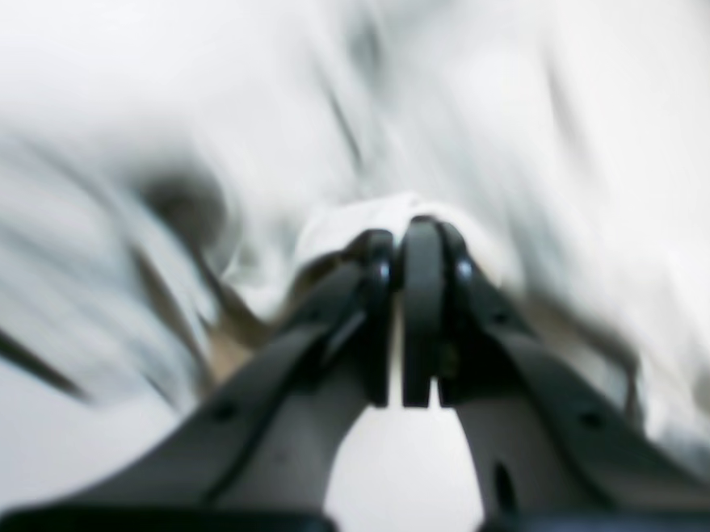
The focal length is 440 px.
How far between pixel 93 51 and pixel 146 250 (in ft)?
0.260

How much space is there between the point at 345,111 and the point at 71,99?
11.6 centimetres

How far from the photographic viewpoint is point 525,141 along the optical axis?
0.971 feet

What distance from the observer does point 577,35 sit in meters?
0.350

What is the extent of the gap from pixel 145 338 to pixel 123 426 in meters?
0.032

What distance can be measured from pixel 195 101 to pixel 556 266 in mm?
237

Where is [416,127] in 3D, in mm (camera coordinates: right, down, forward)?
(36, -80, 253)

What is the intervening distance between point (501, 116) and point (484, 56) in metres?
0.042

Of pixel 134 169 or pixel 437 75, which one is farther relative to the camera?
pixel 437 75

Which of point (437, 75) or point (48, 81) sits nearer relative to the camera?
point (48, 81)

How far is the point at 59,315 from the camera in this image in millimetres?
165

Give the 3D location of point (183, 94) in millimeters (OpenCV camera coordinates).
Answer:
(-71, -73, 197)

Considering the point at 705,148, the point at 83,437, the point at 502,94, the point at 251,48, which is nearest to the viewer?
the point at 83,437

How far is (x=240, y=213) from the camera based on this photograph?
19.4cm

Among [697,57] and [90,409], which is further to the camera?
[697,57]

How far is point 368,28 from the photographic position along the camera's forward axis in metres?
0.250

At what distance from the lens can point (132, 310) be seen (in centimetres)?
17.4

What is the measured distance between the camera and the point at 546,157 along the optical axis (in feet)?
0.995

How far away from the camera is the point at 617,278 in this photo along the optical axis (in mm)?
318

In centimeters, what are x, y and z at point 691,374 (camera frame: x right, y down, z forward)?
(29.1, 9.4, 34.3)

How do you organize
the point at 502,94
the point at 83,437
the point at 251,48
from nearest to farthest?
the point at 83,437 → the point at 251,48 → the point at 502,94

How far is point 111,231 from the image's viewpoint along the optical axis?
177 millimetres

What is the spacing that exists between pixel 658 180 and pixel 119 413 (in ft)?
1.434
